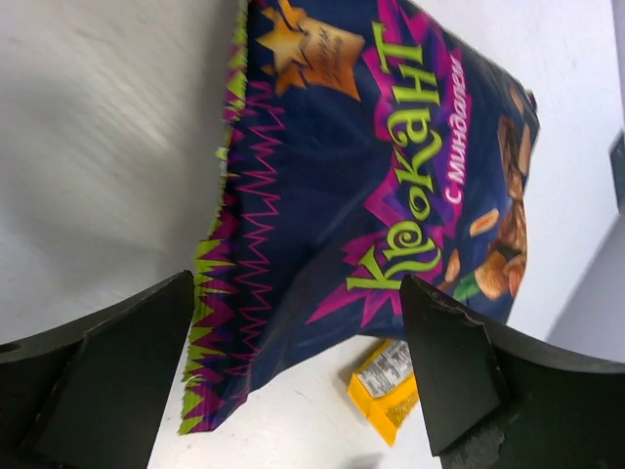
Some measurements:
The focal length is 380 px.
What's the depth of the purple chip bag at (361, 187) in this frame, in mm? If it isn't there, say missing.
145mm
